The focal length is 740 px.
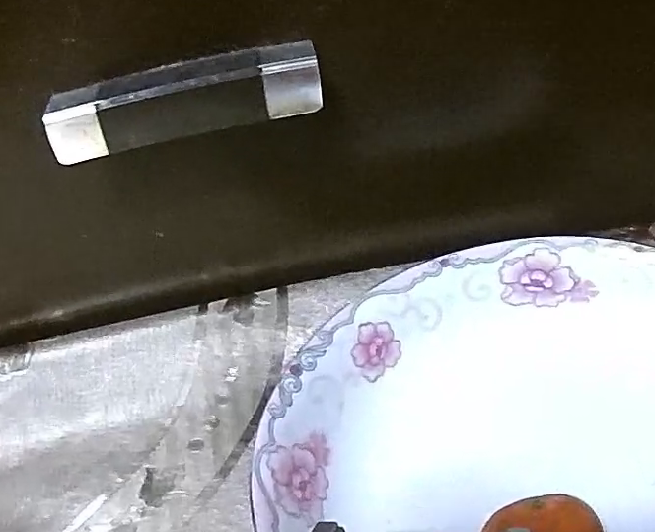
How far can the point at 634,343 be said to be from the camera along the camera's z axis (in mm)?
230

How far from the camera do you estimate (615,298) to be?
0.237 m

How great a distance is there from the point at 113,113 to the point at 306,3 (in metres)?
0.070

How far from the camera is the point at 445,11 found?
23.7cm

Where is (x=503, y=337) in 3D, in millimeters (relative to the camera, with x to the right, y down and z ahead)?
(59, 23, 240)

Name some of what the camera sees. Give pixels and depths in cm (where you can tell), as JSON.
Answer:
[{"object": "clear handle", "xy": [183, 100]}, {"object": "white plate", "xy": [556, 369], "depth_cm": 23.1}]

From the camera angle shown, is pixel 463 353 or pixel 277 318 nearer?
pixel 463 353

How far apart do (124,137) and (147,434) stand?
0.098m

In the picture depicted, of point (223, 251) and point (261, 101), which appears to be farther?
point (223, 251)

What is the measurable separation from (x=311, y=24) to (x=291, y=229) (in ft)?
0.260

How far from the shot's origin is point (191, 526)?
8.28 inches

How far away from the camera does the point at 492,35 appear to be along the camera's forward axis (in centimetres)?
24.3

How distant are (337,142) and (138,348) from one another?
0.347 feet

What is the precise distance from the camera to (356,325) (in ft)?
0.756

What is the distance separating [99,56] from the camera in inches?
8.93

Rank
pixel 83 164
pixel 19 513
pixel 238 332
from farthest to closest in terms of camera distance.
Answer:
1. pixel 238 332
2. pixel 83 164
3. pixel 19 513

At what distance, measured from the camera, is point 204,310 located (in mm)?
280

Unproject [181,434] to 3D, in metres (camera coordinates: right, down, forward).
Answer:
(-0.050, 0.055, 0.240)
